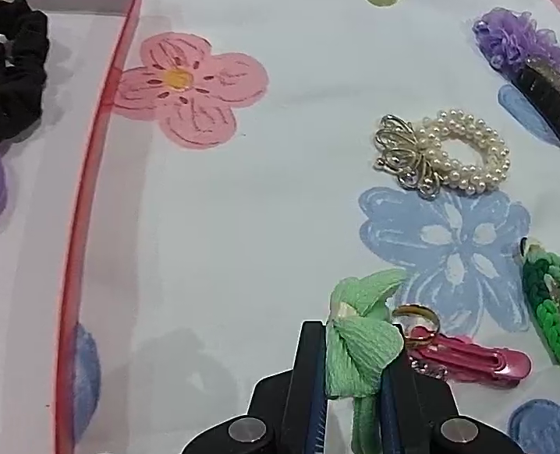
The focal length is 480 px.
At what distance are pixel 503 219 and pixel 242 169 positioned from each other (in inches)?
5.79

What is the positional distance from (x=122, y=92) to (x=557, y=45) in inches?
13.28

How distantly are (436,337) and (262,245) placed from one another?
8.4 centimetres

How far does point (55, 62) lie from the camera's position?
222mm

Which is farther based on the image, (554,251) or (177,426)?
(554,251)

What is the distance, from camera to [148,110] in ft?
0.732

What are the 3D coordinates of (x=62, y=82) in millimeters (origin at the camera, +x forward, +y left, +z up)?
(217, 111, 71)

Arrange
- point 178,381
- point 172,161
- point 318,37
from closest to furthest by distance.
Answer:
1. point 178,381
2. point 172,161
3. point 318,37

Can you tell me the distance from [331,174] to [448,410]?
16.0 centimetres

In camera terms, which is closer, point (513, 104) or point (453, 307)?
point (453, 307)

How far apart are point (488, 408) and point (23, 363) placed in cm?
18.8

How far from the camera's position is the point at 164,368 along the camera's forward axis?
16.6 centimetres

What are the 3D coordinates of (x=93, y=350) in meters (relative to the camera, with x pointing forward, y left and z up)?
(0.161, 0.068, -0.044)

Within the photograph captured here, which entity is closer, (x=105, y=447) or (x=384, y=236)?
(x=105, y=447)

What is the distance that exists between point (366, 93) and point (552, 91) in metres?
0.162

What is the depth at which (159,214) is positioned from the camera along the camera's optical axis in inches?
7.80

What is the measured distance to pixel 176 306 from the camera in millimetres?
180

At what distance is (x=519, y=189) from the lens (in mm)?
264

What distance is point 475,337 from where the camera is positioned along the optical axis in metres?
0.207

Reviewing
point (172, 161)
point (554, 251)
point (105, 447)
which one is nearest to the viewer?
point (105, 447)

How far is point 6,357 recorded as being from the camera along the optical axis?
15.0 centimetres

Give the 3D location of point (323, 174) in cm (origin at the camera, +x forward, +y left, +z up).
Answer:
(23.1, -2.1, 2.6)

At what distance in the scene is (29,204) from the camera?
18.3cm
